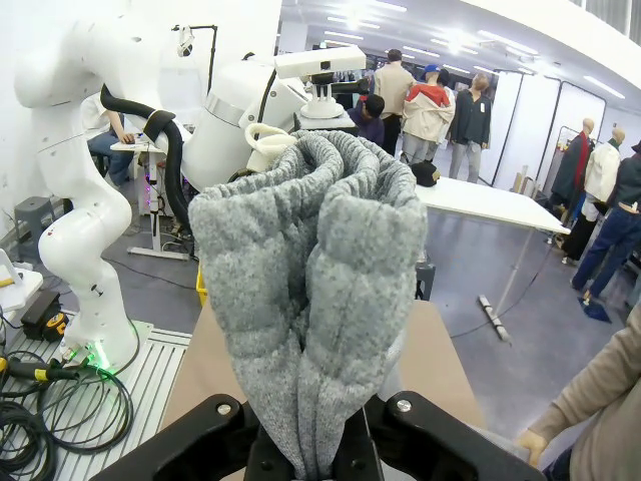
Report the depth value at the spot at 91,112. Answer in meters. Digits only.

2.245

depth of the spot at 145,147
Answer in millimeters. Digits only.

2035

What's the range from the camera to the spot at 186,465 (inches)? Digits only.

3.2

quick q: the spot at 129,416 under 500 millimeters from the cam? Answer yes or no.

no

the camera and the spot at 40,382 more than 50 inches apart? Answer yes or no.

no

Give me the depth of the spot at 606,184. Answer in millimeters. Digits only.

2845

